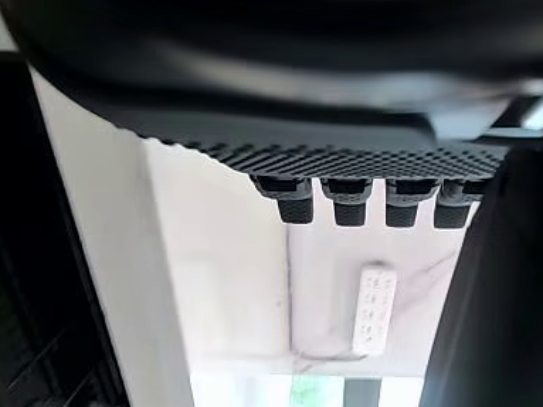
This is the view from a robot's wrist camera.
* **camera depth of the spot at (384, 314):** 29 in
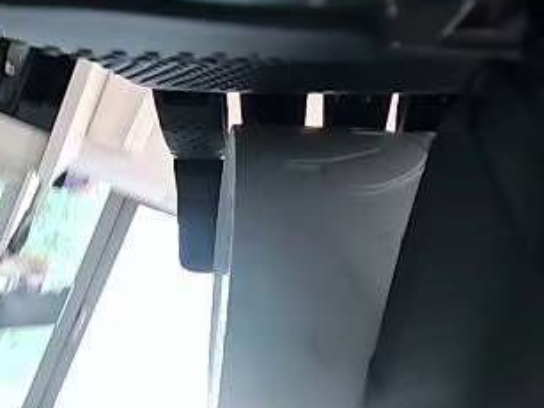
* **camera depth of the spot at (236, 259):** 4 in
